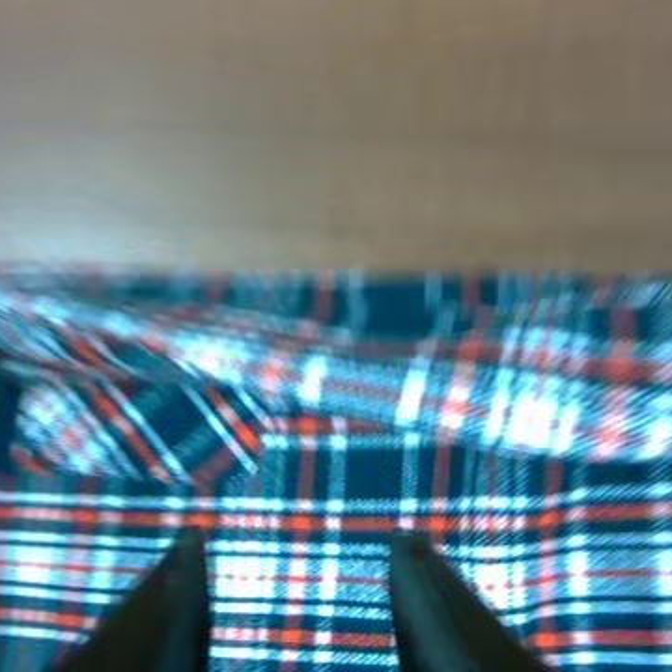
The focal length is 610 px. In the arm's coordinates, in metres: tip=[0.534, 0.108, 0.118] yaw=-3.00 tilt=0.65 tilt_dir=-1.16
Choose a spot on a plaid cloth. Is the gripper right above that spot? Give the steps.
Plaid cloth: pixel (631, 435)
Where the gripper would land: (383, 500)
Error right in the picture ≈ 0.082 m
Error up in the picture ≈ 0.023 m
Picture right, in the arm's axes = (cos(yaw), sin(yaw)) = (cos(-3.00), sin(-3.00)) = (-0.990, -0.141)
Picture up, in the arm's axes = (-sin(yaw), cos(yaw)) = (0.141, -0.990)
Move = error right · picture right + error up · picture up = 0.082 · (-0.990, -0.141) + 0.023 · (0.141, -0.990) = (-0.078, -0.034) m
New position = tip + move = (0.534, 0.108) + (-0.078, -0.034) = (0.456, 0.074) m
Distance to move = √((-0.078)² + (-0.034)²) = 0.085 m
Lined up (within 0.02 m)? 0.085 ≥ 0.02, so no
